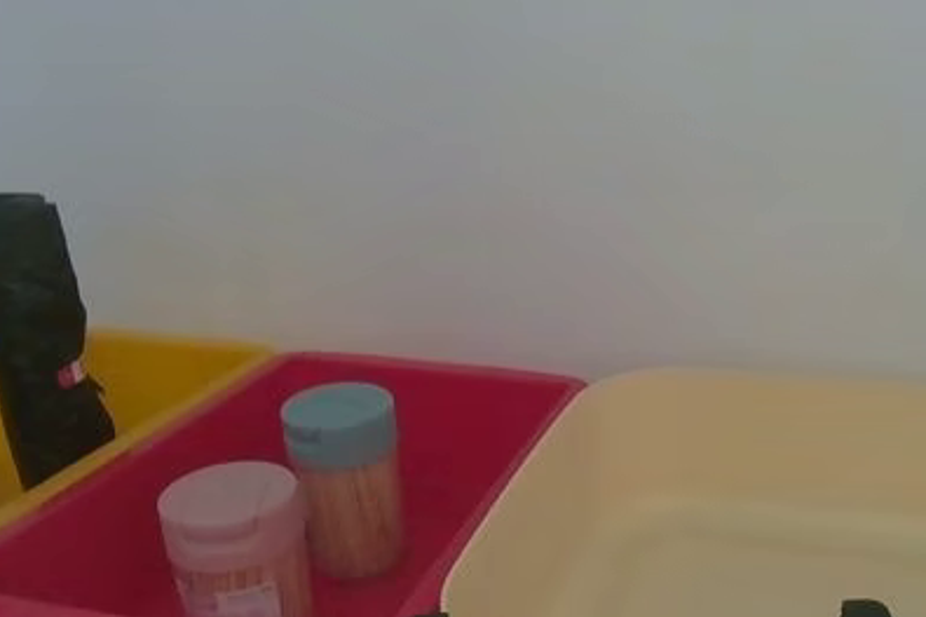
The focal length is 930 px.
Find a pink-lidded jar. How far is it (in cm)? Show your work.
Location: (235, 514)
Edge pixels: (171, 561), (306, 552)
Apparent size = sqrt((306 - 171)**2 + (561 - 552)**2) = 135 px
Real size ~ 4.7 cm
Depth = focal length * real size / apparent size = 930 * 4.7 / 135 = 32.4 cm
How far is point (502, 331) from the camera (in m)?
0.547
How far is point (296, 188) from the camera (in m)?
0.540
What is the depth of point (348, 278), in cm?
55.6
